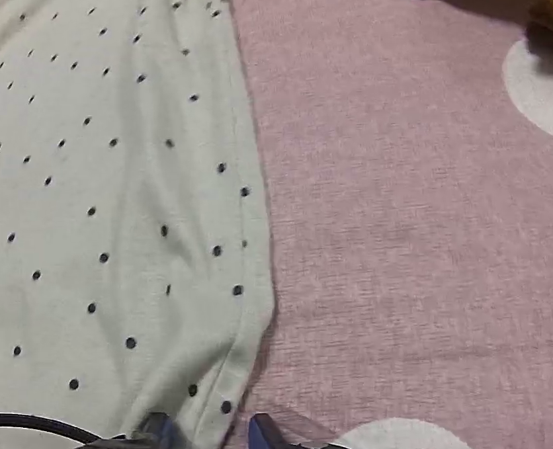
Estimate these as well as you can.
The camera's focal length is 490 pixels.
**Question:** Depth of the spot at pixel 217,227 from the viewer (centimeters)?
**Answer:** Roughly 18.3 cm

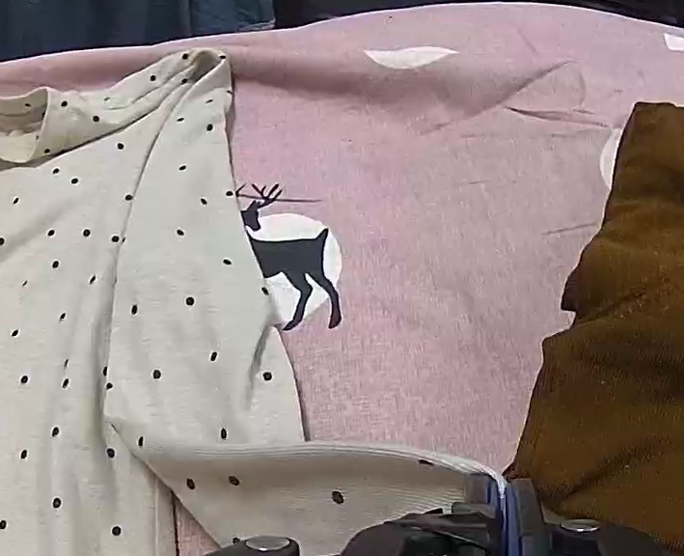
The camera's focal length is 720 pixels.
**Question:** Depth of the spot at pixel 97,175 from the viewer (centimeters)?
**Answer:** Roughly 38.9 cm

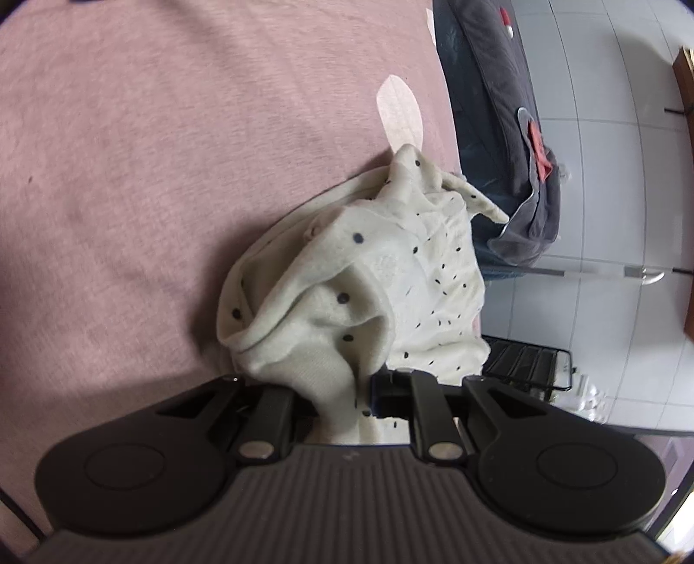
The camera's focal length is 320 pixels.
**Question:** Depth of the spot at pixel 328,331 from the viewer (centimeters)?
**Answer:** Roughly 9.8 cm

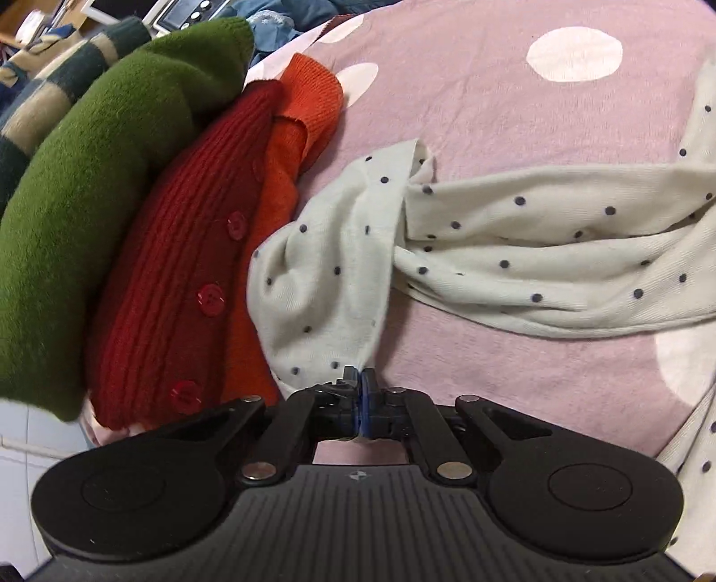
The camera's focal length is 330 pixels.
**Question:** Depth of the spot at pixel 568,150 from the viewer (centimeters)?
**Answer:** Roughly 13.4 cm

